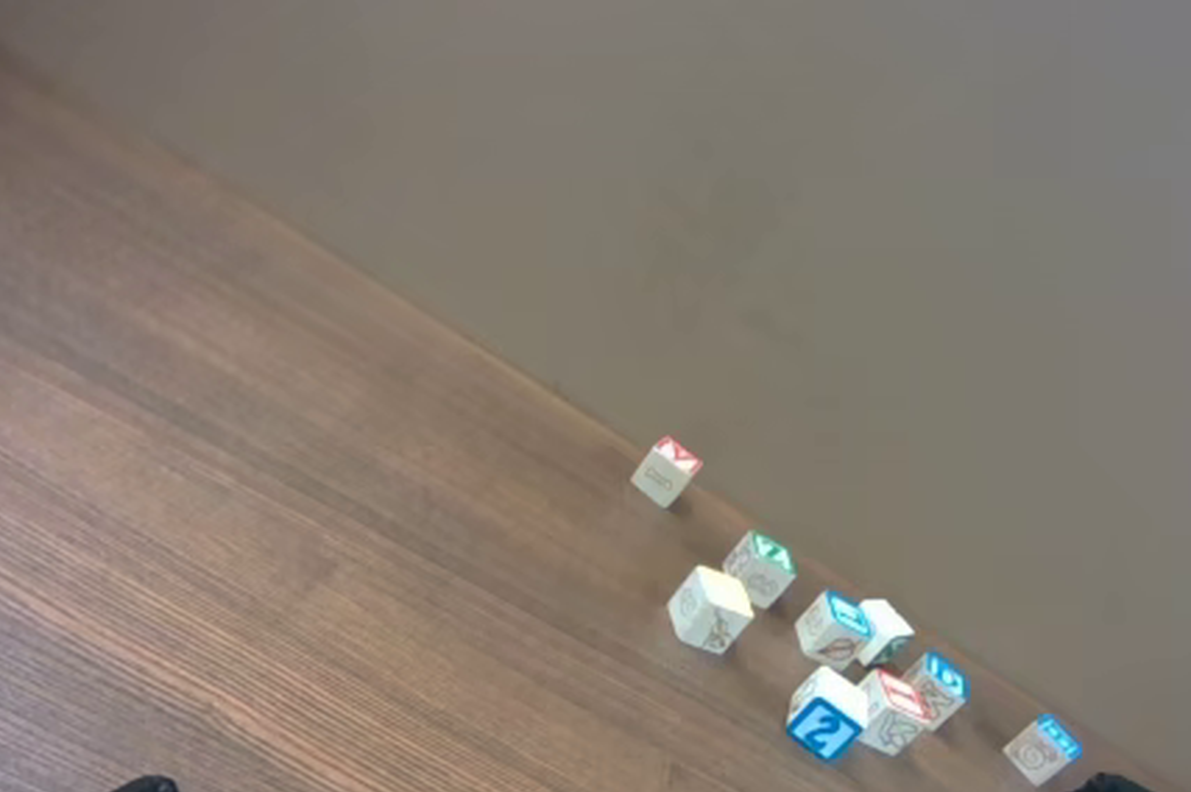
How wide is the blue-edged cube at (x=824, y=720) from the gripper's point of view?
=> 0.041 m
Report the depth value at the blue-edged cube at (x=824, y=720).
=> 0.452 m
Can you measure the pale airplane cube at (x=670, y=464) to the blue-edged cube at (x=824, y=720)?
=> 0.193 m
